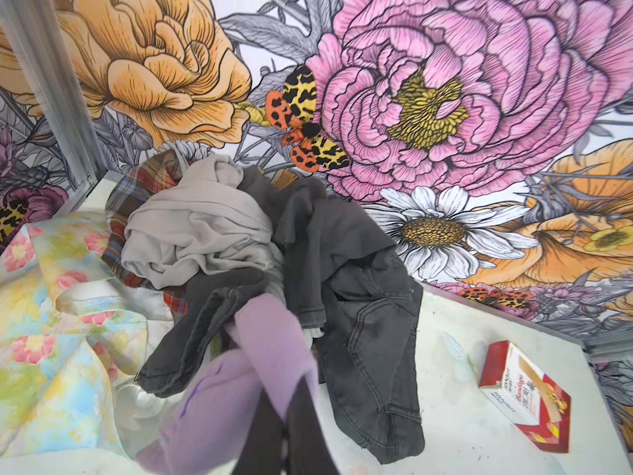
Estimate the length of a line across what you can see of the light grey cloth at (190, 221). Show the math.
Actual span ≈ 19.1 cm
Edges: (129, 216), (271, 228)
Span in the image = √((271 − 129)² + (228 − 216)²) = 143 px
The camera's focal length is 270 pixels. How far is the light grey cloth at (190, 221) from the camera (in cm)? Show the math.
Distance from the camera = focal length × actual span / span in the image = 270 × 19.1 / 143 = 36.1 cm
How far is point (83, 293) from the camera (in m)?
0.324
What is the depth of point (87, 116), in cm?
43.6
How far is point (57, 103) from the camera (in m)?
0.389
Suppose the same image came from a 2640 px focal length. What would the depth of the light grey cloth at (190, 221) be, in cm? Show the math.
Distance from the camera = focal length × actual span / span in the image = 2640 × 19.1 / 143 = 352.6 cm
